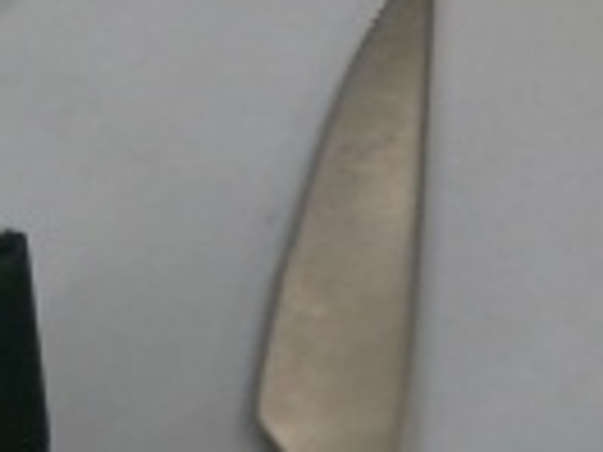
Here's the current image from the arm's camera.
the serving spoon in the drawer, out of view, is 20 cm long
[request] Find the depth of the steel table knife located at (349, 349). I need it in mm. A rough figure will do. Digits only.
[reply] 143
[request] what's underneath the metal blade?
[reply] a plain light grey surface
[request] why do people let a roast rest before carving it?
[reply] resting helps the meat hold on to its juices when it's cut.
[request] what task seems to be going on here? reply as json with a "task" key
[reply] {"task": "probably reaching for or picking up a knife"}
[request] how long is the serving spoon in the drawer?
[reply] the serving spoon is 20 cm long.
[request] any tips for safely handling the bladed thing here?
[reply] keep clear of the edge and tip
